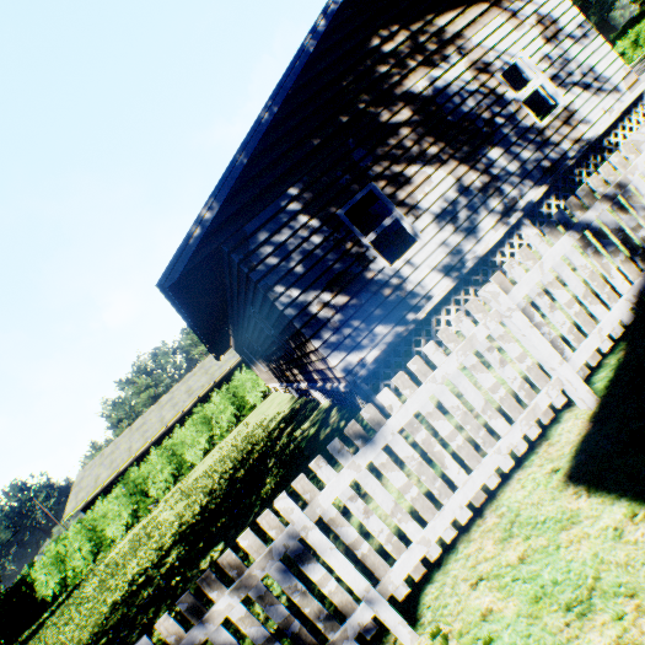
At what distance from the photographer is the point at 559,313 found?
3684mm

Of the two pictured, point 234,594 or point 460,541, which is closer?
point 234,594

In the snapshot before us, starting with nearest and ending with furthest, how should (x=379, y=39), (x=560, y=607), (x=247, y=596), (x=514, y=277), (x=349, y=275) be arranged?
(x=560, y=607), (x=514, y=277), (x=247, y=596), (x=349, y=275), (x=379, y=39)

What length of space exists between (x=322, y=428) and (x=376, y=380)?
311cm

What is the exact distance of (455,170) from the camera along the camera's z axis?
27.4 ft

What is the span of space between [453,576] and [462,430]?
194 cm

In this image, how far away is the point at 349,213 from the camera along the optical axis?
14689mm

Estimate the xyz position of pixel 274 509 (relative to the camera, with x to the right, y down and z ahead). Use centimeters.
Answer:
(-96, 370, 764)

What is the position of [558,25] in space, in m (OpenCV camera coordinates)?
(5.47, -6.91, 9.57)

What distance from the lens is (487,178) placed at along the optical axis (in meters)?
8.49

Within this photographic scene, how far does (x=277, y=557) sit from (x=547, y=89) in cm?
1096

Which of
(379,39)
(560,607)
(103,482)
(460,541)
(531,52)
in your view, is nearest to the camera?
(560,607)

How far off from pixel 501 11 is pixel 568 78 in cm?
213

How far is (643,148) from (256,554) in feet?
17.3

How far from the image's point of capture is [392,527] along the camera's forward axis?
4.26 metres

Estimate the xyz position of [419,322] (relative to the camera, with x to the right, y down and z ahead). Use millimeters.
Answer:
(1870, 14, 7726)

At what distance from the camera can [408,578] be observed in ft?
11.4

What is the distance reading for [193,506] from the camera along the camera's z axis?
1410 centimetres

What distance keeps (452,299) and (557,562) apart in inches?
230

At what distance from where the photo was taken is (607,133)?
952 centimetres

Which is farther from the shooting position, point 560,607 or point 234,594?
point 234,594

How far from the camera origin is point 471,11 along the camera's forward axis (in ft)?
29.8

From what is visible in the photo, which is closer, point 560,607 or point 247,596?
point 560,607
